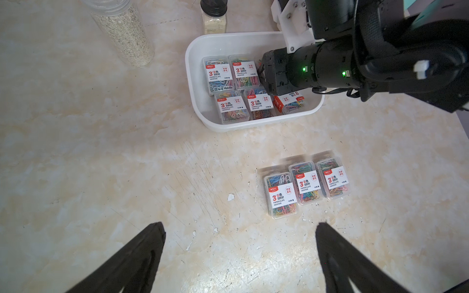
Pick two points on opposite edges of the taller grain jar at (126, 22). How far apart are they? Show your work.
Actual size ~ 5.3 cm
Edges: (108, 36), (138, 15)
Size in pixels = sqrt((138 - 108)**2 + (36 - 15)**2) = 37 px
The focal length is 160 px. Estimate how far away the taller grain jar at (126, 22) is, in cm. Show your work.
Distance = focal length * actual size / size in pixels = 160 * 5.3 / 37 = 22.9 cm
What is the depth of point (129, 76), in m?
0.31
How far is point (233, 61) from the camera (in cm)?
32.7
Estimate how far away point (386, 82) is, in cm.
15.4
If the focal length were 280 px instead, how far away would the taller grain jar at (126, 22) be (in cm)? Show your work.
Distance = focal length * actual size / size in pixels = 280 * 5.3 / 37 = 40.1 cm
